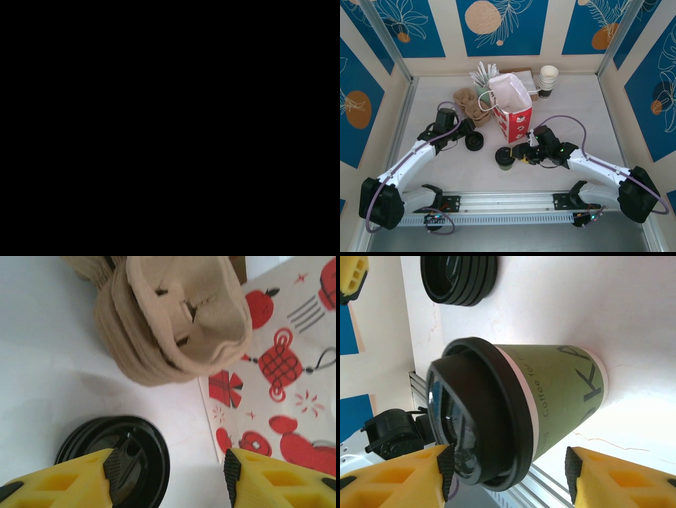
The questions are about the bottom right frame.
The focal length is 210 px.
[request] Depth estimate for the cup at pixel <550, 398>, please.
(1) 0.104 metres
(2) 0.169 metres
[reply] (1) 0.104 metres
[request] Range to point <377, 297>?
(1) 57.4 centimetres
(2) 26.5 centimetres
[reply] (1) 57.4 centimetres
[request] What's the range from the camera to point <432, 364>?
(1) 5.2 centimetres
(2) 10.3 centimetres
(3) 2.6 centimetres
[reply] (2) 10.3 centimetres
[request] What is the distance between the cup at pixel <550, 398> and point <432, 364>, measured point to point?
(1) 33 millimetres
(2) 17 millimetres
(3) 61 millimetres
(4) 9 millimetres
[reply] (3) 61 millimetres
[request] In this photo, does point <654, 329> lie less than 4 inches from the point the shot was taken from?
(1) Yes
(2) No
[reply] (2) No
